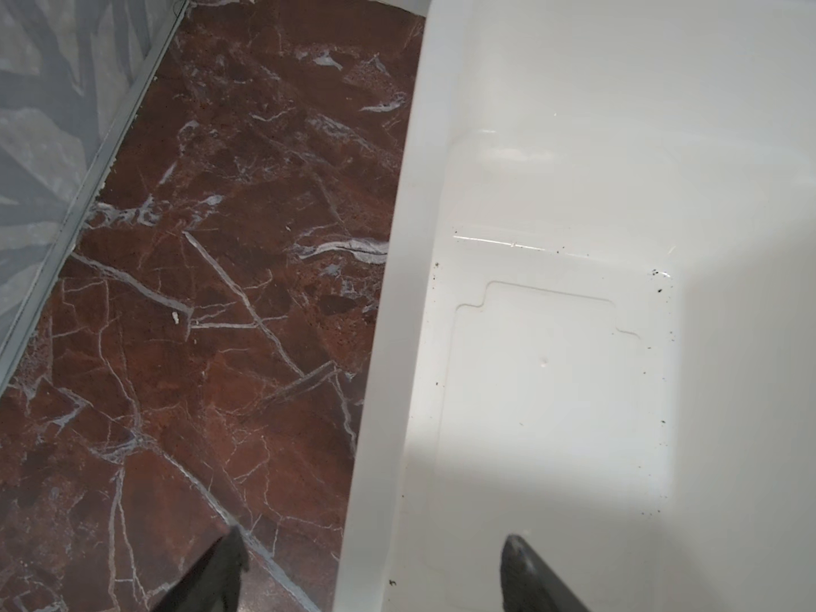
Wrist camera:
quick check: the big white plastic bin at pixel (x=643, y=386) left or right of the tool tip
right
how far do the fingers have to go forward to get to the big white plastic bin
Use inches. Leave out the unit.
6.6
